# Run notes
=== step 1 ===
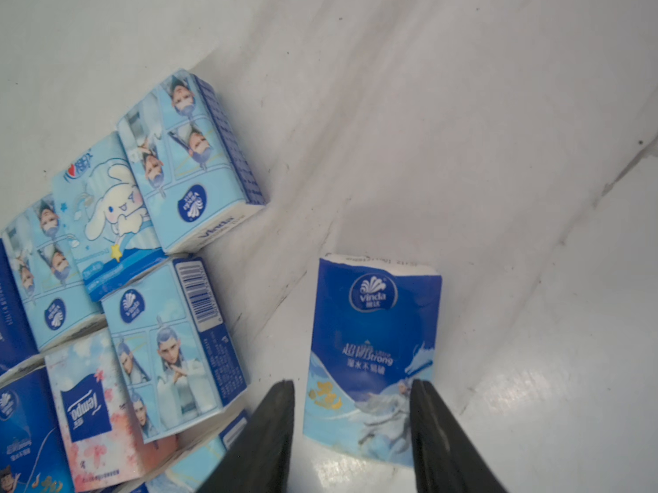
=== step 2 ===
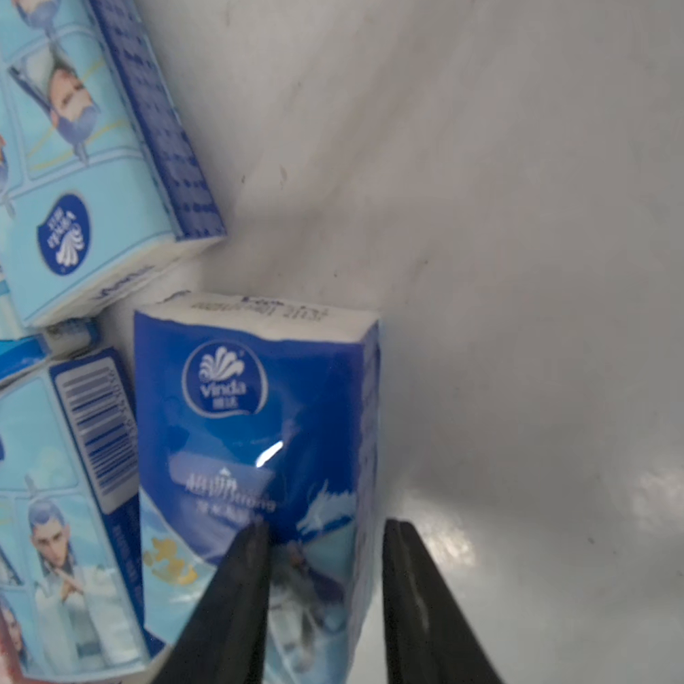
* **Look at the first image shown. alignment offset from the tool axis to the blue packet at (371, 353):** Right by 0.7cm, then up by 0.3cm
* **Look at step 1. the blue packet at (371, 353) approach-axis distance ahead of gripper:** 1.4cm
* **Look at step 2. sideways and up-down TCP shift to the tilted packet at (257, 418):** Left by 1.2cm, then up by 3.3cm
